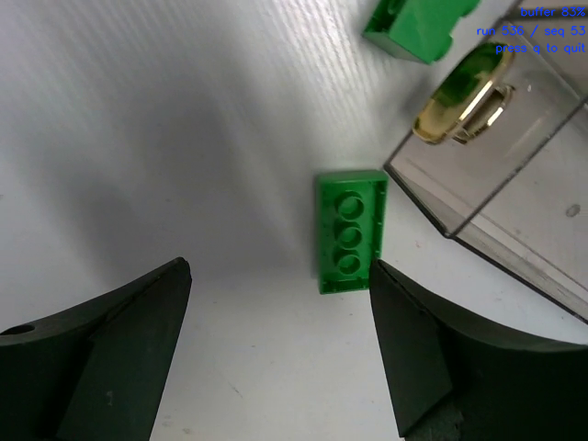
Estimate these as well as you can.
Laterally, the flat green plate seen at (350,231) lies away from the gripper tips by 34mm right.
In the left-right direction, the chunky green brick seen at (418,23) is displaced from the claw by 46mm right.
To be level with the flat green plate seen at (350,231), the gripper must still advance 29mm.
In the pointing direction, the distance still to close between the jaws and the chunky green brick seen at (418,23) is 43mm.
